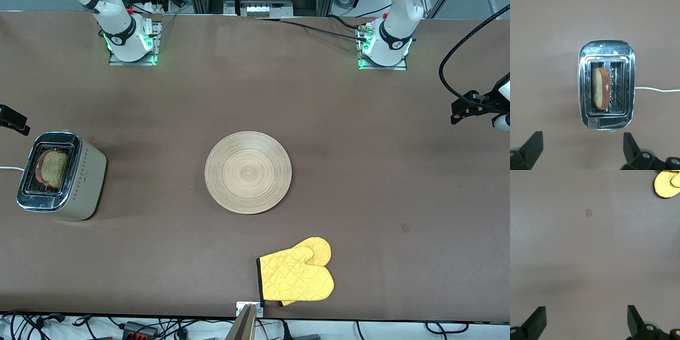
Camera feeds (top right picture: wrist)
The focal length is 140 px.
Find the distance between the toaster at (630, 85) and the camera. A rough figure will do. Reply in plain English.
Answer:
About 373 millimetres from the camera.
Compute the norm of the vector from the spot at pixel (542, 37) to the toaster at (630, 85). A rough figure will do. Reply in plain English.
Answer:
377 millimetres or so.
What's the z-distance of the bread at (600, 88) from the camera? A rough figure will do. Reply in plain English.
Answer:
Close to 334 millimetres.
Estimate the distance that separates the spot at pixel (594, 115) and the bread at (600, 88). A rough figure will do. Reply in plain English.
Answer:
approx 92 millimetres
what is distance of the spot at pixel (639, 112) to the camera
A rough figure will do. Reply in plain English.
Answer:
576 millimetres, roughly.
Distance of the spot at pixel (614, 26) from the lens? A rough figure will do. Reply in plain English.
Answer:
Maybe 523 millimetres.
